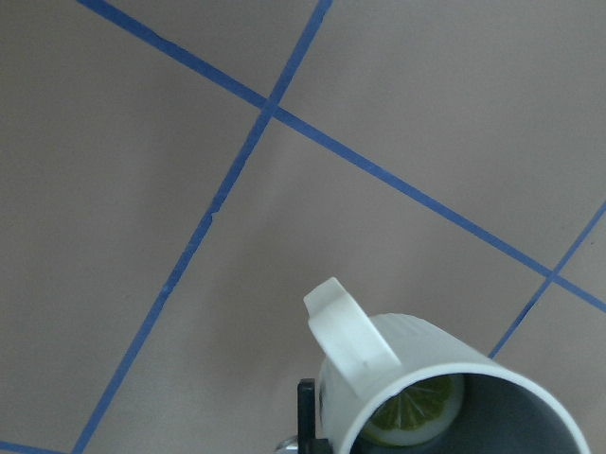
Under 20 cm from the camera, the point at (262, 86)? (Y/N)
N.
What's the range from the camera to the point at (404, 145) (centimetres)? Digits only.
40.6
What's the depth to the point at (328, 387) (centimetres)? Digits only.
20.6
Give the depth of the point at (91, 235) relative to the camera. [centimetres] Digits only.
36.0
Estimate how far from the lens the point at (355, 212) is. [centimetres] Digits only.
41.8
Find the distance between the point at (214, 382) and the camera. [centimetres] Digits only.
44.9
The point at (214, 382) from the point at (503, 318), distance (centimetres)? Digits only.
34.2
Please report the distance between the lens and the point at (503, 318). [centimetres] Digits only.
52.6
